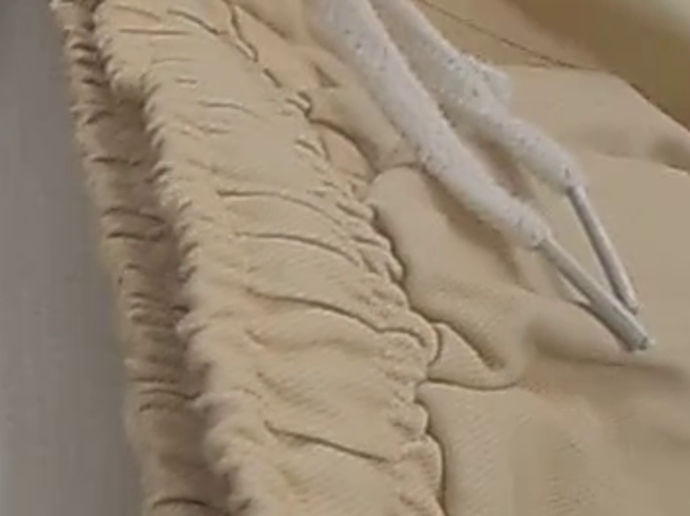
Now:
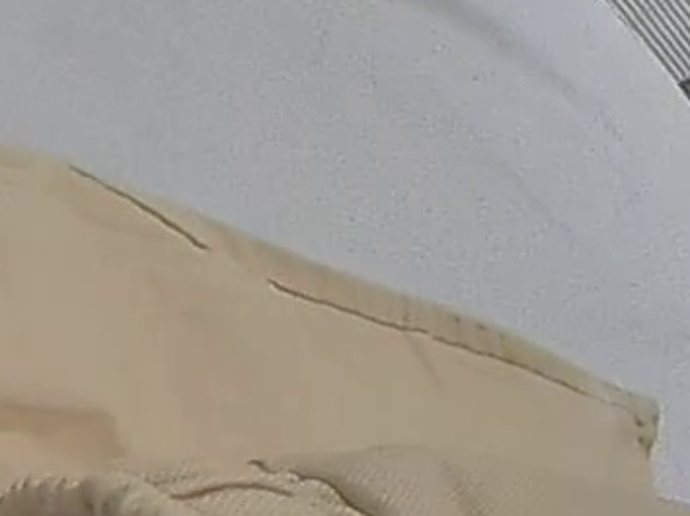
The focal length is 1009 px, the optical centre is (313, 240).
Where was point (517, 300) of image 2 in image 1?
out of view
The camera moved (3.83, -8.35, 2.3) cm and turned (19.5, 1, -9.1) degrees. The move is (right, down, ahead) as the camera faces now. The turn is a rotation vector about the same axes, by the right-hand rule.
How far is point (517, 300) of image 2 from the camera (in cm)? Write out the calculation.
Match in image 1: out of view, so can't triangulate
Depth ≈ 49.2 cm
